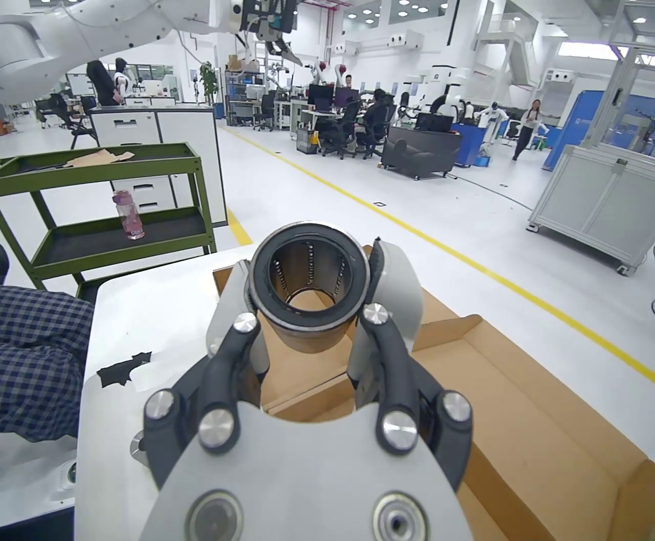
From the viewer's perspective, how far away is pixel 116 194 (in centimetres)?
97.7

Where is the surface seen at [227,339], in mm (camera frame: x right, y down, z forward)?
(-31, 26, 83)

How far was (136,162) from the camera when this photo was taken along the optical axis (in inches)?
31.33

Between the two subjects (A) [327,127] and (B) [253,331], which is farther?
(A) [327,127]

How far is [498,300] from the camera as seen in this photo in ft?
4.882

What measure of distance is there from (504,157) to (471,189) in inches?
151.77

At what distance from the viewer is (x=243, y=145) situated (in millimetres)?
4689

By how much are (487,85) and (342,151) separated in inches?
184.40

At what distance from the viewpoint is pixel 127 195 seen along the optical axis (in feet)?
3.295

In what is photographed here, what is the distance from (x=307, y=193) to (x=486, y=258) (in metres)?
1.888

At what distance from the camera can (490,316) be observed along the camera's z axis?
1362 millimetres

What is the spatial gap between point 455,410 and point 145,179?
7.021 feet

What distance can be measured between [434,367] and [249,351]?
0.387m

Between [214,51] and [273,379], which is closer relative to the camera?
[273,379]

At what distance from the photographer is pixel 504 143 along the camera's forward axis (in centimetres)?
641.4

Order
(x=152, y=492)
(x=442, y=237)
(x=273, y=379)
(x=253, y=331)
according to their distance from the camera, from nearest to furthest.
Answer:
(x=253, y=331) → (x=152, y=492) → (x=273, y=379) → (x=442, y=237)

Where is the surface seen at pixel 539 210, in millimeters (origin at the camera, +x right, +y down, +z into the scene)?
(2290, -538, 2358)

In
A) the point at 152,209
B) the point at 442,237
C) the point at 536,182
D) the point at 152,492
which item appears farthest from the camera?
the point at 536,182

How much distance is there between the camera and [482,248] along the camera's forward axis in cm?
203.8

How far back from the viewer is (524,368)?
419mm

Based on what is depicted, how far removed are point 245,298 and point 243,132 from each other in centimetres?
658.7

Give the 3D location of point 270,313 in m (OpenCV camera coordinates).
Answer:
(-0.019, 0.020, 0.097)

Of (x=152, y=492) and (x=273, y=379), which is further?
(x=273, y=379)
